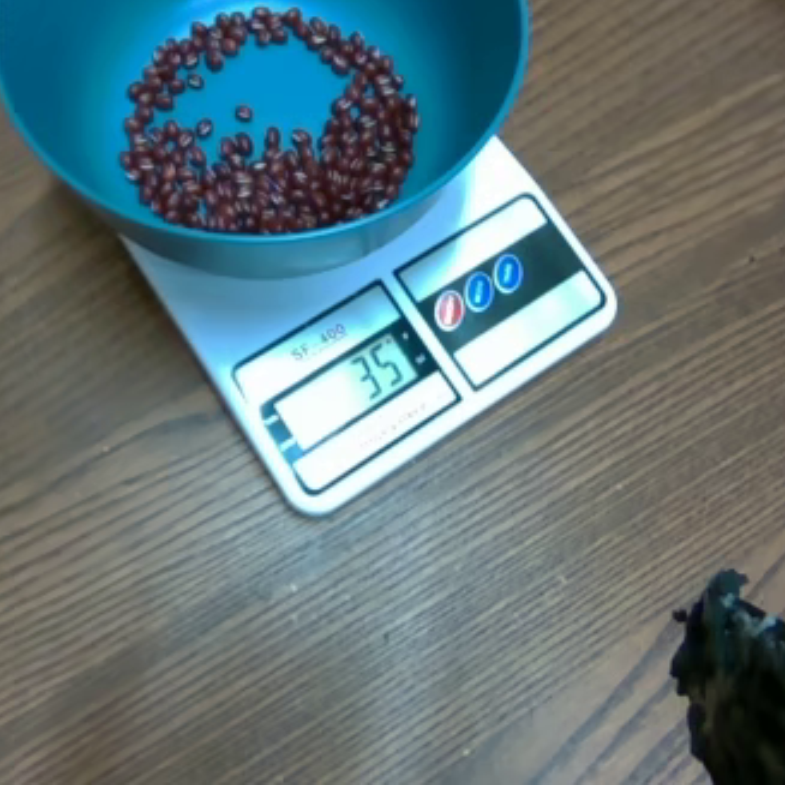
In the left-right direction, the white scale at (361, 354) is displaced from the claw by 1.4 centimeters right.
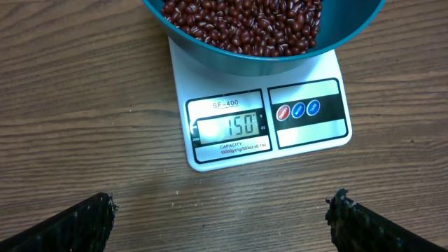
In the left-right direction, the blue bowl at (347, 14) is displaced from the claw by 8.8 centimeters right.
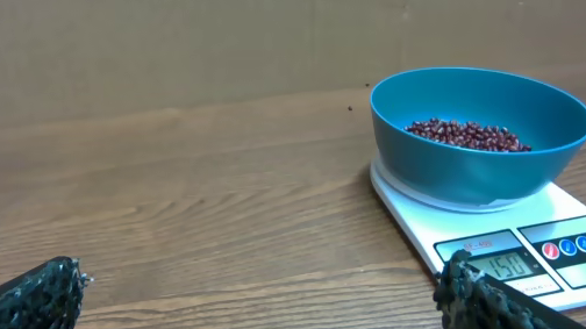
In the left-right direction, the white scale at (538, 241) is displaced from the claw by 21.2 centimeters right.
